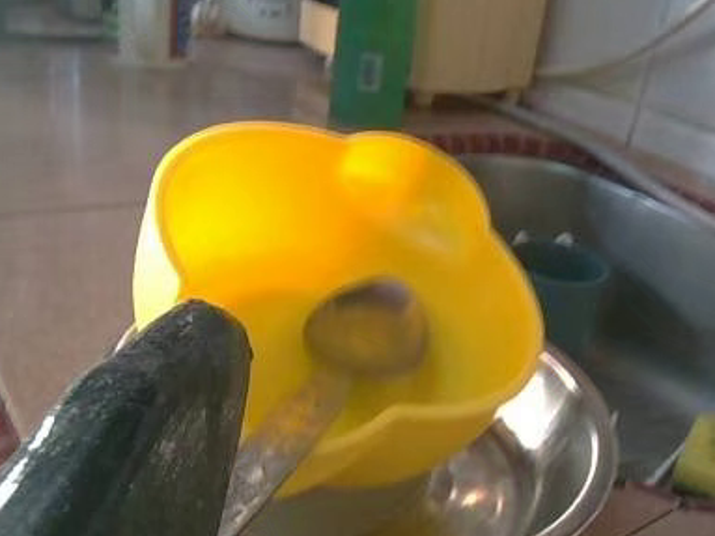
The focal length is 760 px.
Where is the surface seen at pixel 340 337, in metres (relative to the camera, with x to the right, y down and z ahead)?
(-0.004, 0.020, 0.216)

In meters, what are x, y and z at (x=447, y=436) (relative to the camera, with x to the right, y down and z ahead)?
(0.021, 0.039, 0.172)

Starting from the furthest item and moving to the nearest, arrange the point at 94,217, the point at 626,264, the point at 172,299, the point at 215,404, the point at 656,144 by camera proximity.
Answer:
the point at 656,144 > the point at 626,264 > the point at 94,217 > the point at 172,299 > the point at 215,404

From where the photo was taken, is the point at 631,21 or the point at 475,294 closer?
the point at 475,294

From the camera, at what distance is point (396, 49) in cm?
59.0

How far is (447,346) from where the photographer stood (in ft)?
0.744

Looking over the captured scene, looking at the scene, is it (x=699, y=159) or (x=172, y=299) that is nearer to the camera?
(x=172, y=299)

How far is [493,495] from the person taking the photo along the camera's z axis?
225 millimetres

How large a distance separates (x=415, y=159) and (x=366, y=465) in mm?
120

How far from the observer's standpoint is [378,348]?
216mm

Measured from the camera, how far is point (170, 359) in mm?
81

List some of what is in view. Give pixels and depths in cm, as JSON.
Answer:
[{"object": "steel plate", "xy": [540, 480], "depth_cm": 21.8}, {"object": "spoon", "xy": [359, 329], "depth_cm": 21.9}]

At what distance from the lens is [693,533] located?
0.723 feet

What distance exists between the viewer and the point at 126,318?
301mm

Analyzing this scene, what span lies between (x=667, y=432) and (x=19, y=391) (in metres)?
0.448

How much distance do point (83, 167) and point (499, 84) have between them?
1.358 feet

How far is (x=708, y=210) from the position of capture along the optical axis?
54.1cm
